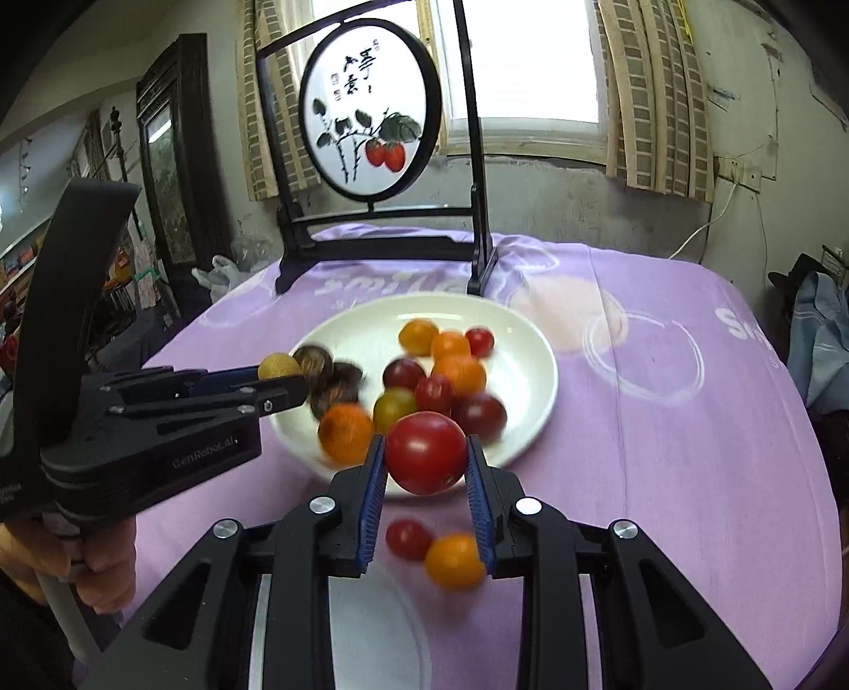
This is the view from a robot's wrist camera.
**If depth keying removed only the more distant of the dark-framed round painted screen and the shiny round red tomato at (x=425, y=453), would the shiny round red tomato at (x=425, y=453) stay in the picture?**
yes

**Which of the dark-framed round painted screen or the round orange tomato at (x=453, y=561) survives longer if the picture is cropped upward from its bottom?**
the dark-framed round painted screen

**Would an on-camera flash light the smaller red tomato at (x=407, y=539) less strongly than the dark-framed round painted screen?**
no

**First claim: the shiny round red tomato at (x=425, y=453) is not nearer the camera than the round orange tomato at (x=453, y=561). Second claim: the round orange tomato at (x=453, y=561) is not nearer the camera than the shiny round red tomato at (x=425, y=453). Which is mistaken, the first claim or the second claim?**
the first claim

